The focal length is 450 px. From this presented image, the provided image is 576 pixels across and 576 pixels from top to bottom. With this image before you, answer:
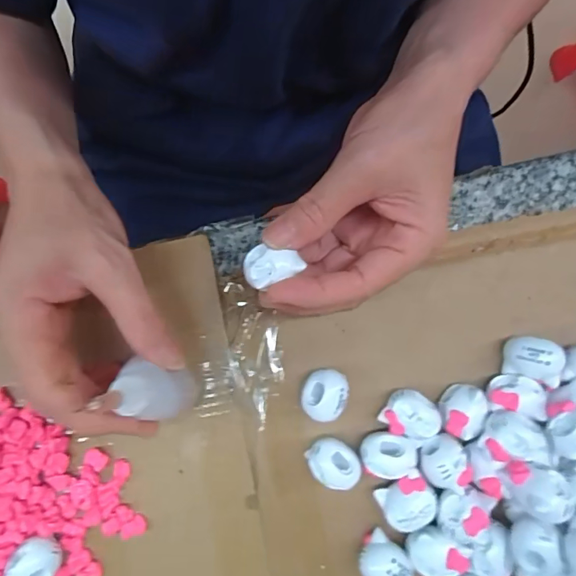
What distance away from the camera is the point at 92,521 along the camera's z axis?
0.225 meters

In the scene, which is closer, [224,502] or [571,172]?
[224,502]

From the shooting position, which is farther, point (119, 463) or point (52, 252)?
point (119, 463)

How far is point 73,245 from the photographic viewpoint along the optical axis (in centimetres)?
18.9

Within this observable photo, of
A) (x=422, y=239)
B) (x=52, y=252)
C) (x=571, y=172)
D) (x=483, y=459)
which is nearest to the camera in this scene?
(x=52, y=252)

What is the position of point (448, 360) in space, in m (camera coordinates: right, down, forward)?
(0.083, 0.037, 0.248)

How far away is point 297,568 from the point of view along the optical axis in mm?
235

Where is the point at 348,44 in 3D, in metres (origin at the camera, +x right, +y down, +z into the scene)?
(0.036, -0.151, 0.277)

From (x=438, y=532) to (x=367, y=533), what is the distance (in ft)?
0.110

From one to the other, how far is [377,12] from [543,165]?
0.131 m

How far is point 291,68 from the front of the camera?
0.929ft

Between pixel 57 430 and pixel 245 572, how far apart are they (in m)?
0.119

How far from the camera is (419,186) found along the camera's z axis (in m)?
0.204

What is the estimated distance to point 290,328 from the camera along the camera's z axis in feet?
0.828

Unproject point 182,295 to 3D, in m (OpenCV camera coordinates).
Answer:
(-0.059, 0.004, 0.245)

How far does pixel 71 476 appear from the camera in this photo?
0.229 metres

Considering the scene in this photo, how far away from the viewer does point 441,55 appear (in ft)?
0.702

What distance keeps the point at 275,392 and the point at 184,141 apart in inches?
9.47

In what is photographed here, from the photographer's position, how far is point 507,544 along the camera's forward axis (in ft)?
0.742

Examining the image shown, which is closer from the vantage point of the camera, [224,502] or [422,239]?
[422,239]

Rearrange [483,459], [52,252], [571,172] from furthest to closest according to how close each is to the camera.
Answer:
[571,172] → [483,459] → [52,252]

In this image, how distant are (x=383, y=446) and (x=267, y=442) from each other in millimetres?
58

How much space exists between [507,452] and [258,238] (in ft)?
0.532
